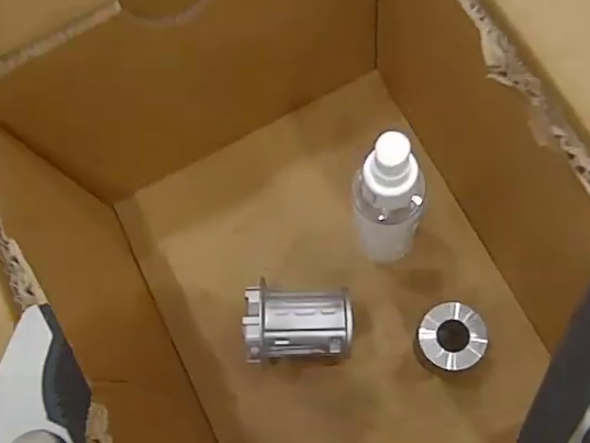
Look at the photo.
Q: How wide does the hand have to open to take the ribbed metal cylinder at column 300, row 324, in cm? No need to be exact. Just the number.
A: 4
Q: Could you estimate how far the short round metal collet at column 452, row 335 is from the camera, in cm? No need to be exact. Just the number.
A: 31
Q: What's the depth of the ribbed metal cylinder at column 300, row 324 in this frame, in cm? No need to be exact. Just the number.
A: 31
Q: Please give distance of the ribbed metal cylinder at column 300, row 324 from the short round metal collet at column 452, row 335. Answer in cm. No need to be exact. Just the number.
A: 9
